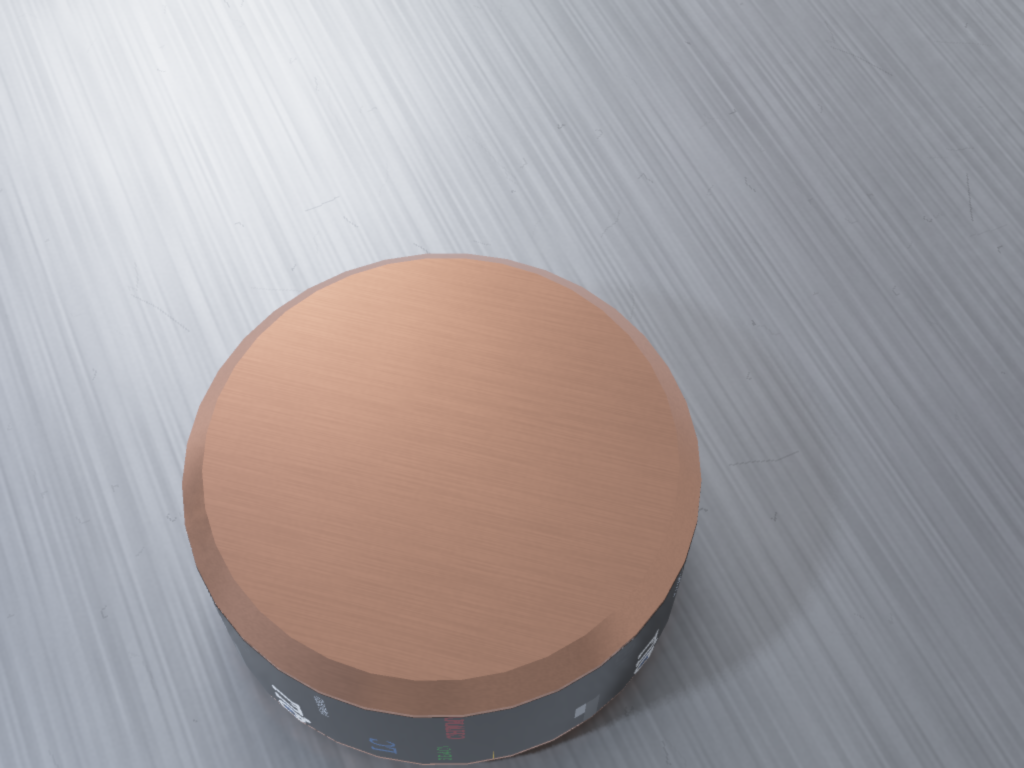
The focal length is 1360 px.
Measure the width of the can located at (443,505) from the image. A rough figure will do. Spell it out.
eight centimetres

